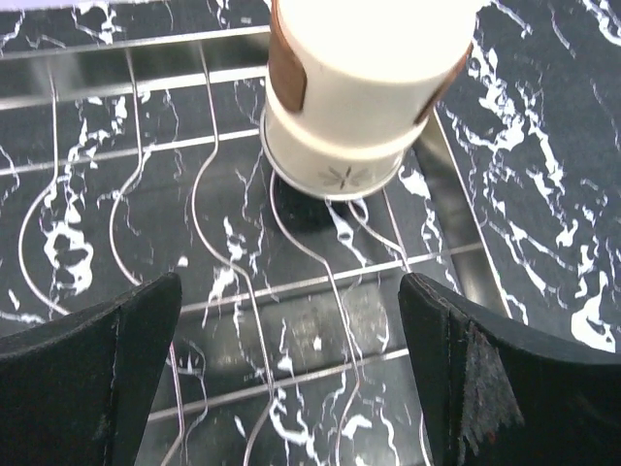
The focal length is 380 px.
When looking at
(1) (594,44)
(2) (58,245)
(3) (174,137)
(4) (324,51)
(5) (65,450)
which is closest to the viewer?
(5) (65,450)

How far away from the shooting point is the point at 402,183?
25.0 cm

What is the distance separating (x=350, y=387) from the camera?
0.212 m

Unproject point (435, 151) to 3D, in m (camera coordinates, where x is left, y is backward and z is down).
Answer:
(-0.085, -0.260, -0.058)

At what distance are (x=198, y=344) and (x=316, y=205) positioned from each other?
10.7cm

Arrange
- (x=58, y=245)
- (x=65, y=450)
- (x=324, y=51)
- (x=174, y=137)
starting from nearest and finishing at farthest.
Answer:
1. (x=65, y=450)
2. (x=324, y=51)
3. (x=58, y=245)
4. (x=174, y=137)

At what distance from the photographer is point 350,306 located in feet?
0.736

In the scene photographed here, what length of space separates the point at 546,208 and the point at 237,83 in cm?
22.7

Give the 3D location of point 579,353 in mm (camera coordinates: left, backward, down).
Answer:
(-48, -67, 21)

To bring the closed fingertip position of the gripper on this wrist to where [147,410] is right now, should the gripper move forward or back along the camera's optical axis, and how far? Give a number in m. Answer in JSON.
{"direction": "back", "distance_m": 0.034}

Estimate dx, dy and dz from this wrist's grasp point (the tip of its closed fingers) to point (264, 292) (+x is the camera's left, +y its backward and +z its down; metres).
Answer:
(0.019, -0.072, 0.016)

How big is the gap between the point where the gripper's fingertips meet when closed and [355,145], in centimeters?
5.8

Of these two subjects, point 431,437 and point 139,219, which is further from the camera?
point 139,219

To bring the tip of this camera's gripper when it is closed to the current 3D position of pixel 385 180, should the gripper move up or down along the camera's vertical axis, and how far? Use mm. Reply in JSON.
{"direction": "up", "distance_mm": 45}

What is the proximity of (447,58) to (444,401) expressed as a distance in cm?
10.1

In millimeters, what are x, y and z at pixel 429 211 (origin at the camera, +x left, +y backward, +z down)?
(-77, -247, -16)

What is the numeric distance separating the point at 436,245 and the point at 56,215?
22.9 cm

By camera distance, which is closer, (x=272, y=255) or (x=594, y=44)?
(x=272, y=255)

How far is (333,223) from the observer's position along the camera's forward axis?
0.238 m

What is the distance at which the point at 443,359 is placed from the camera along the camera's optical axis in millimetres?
105

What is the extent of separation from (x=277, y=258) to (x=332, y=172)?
0.261ft

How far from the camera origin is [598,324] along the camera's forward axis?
0.780 ft

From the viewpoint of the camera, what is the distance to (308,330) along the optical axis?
21.8 cm

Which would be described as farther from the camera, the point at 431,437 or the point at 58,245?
the point at 58,245

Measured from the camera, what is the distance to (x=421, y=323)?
0.406 feet

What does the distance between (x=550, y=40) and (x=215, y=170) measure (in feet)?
0.927

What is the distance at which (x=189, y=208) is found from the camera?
0.230 metres
